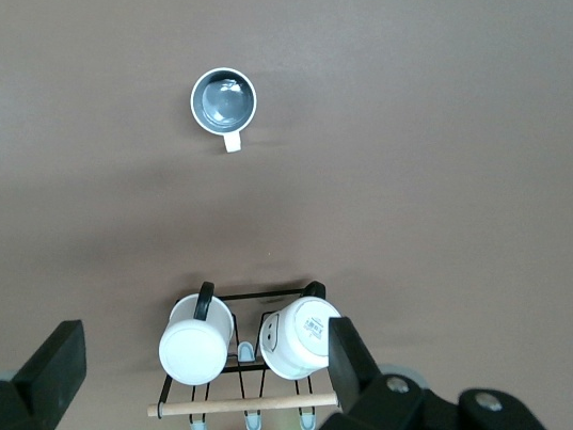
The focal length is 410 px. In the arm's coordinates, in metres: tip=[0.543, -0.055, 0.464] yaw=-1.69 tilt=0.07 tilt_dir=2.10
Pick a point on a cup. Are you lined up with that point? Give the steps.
Cup: pixel (194, 341)
Spot straight below the gripper: (241, 166)
Error right in the picture ≈ -0.058 m
Error up in the picture ≈ -0.205 m
Picture right, in the arm's axes = (cos(yaw), sin(yaw)) = (cos(-1.69), sin(-1.69)) = (-0.119, -0.993)
Picture up, in the arm's axes = (-sin(yaw), cos(yaw)) = (0.993, -0.119)
Move = error right × picture right + error up × picture up = -0.058 × (-0.119, -0.993) + (-0.205) × (0.993, -0.119) = (-0.197, 0.082) m
Target = tip + move = (0.543, -0.055) + (-0.197, 0.082) = (0.346, 0.027) m
Distance to move = √((-0.197)² + 0.082²) = 0.213 m
Lined up (within 0.02 m)? 0.213 ≥ 0.02, so no
